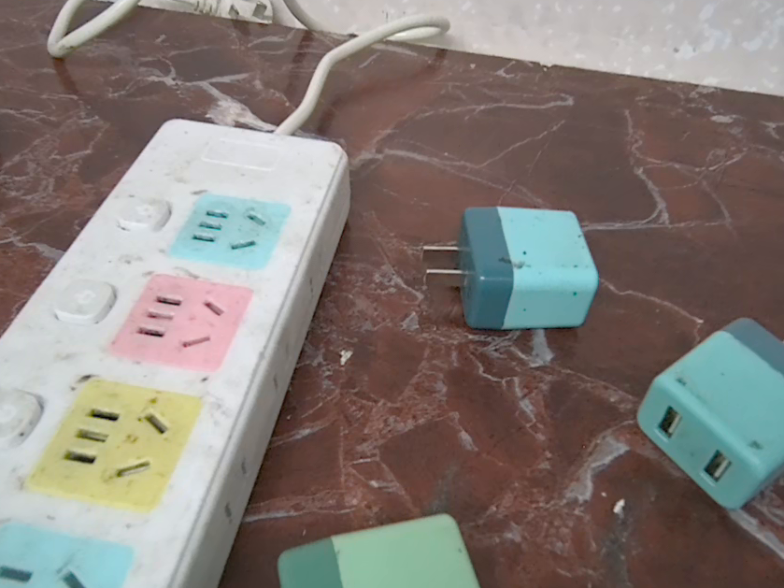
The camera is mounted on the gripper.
With the camera held level facing south, which way from centre lies the long white power strip, east or west?
=> east
Which direction, left or right, is a sideways-moving arm going if it passes over the two-tone teal plug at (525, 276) before the long white power strip?
=> left
For the long white power strip and the two-tone teal plug to be equally far from the camera by moving only the long white power strip, should the long white power strip go away from the camera or toward the camera?
=> away from the camera
Moving at the same steady speed straight from the camera, which could the gripper reach first, the long white power strip or the two-tone teal plug?
=> the long white power strip
If a hook dragged the two-tone teal plug horizontally until it lined up with the picture's centre, would it move right or left?
=> left
